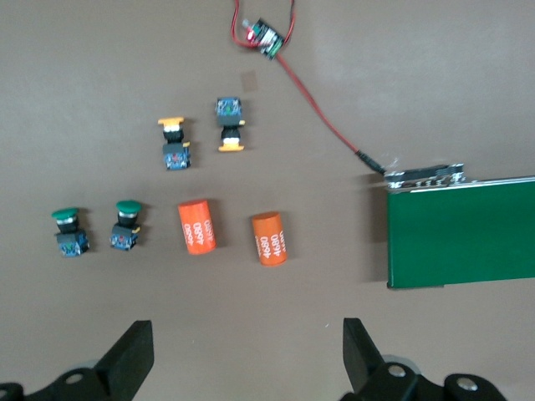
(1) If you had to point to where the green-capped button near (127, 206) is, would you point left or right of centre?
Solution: left
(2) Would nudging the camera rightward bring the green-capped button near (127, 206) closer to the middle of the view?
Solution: no
